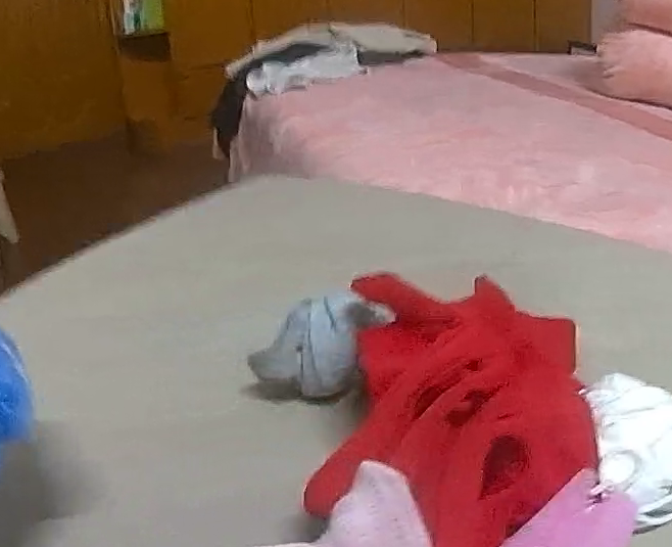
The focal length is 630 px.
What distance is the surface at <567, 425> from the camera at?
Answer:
About 19.4 cm.
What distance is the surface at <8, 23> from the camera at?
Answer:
About 306.2 cm.
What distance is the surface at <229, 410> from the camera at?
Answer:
About 27.6 cm.
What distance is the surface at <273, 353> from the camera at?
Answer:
About 26.6 cm.
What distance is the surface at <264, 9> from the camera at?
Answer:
About 294.0 cm.
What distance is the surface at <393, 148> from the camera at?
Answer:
About 83.2 cm.
